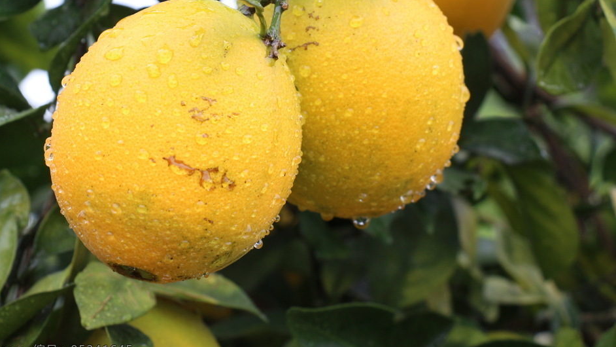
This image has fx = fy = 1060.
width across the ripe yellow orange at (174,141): 7.2 cm
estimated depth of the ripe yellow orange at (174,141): 30.1 cm
